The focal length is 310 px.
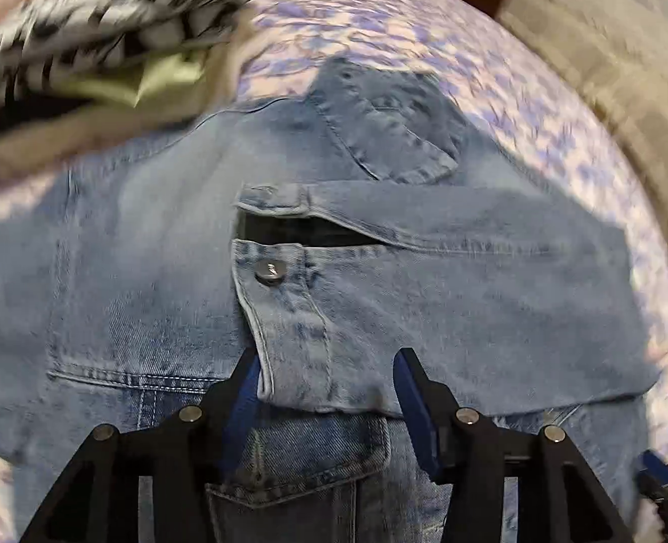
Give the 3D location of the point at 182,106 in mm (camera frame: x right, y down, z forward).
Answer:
(-120, -134, 201)

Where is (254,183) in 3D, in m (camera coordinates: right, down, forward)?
(-0.055, -0.061, 0.203)

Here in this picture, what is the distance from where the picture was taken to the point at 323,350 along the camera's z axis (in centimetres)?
14.1

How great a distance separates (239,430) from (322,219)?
0.121 metres

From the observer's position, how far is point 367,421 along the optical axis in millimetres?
152

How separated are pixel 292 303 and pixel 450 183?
176 millimetres

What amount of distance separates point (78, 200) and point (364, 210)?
21.3 centimetres

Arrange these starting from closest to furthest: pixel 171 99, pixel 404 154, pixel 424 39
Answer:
pixel 171 99 < pixel 404 154 < pixel 424 39

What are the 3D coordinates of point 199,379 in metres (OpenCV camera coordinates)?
(-0.070, 0.056, 0.143)

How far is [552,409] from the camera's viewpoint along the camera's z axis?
172 millimetres

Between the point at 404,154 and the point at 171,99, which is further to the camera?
the point at 404,154

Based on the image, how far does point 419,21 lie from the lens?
0.494 meters

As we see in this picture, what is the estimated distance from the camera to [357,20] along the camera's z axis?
1.355 ft

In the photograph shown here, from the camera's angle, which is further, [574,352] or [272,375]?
[574,352]

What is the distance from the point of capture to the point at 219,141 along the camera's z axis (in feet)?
0.690

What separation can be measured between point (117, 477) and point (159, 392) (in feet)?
0.319

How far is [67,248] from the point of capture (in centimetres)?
15.3

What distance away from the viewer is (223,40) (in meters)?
0.189

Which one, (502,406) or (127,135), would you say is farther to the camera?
(127,135)

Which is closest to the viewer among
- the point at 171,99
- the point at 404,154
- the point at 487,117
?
the point at 171,99

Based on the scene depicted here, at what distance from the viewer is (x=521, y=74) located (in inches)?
17.98

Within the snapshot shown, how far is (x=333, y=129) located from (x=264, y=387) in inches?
8.02

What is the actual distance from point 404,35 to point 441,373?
526mm
